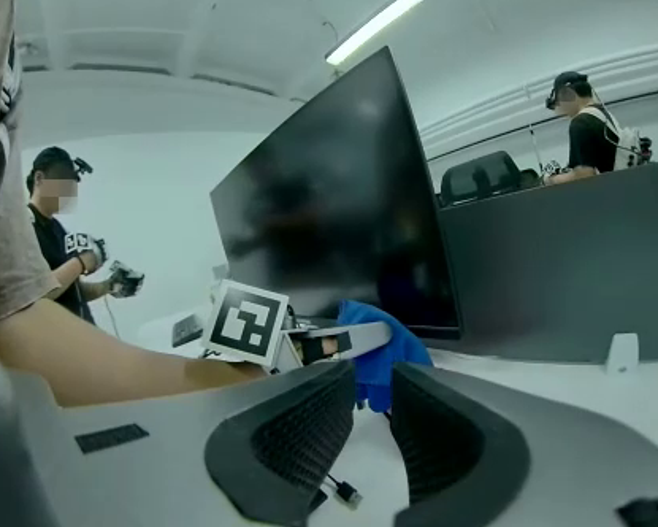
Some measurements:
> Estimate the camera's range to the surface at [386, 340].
About 0.9 ft
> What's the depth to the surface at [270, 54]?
About 7.8 ft
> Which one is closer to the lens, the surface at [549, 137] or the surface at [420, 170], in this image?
The surface at [420, 170]
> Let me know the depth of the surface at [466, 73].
About 7.0 ft
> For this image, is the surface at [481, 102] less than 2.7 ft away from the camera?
No
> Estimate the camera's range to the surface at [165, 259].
About 6.9 ft
